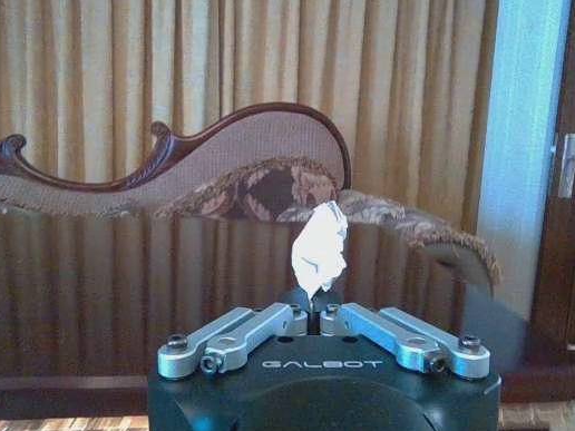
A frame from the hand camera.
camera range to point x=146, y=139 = 89.2 in
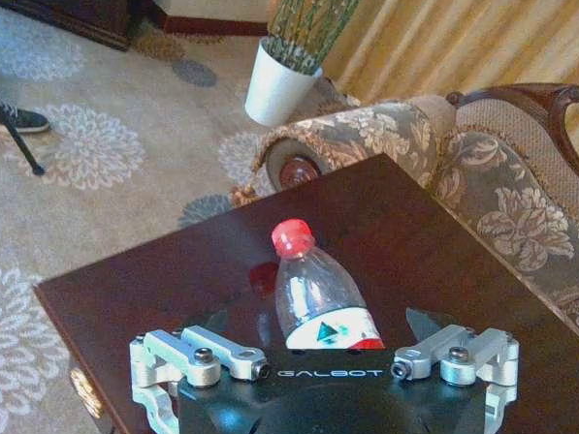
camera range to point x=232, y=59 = 91.1 in
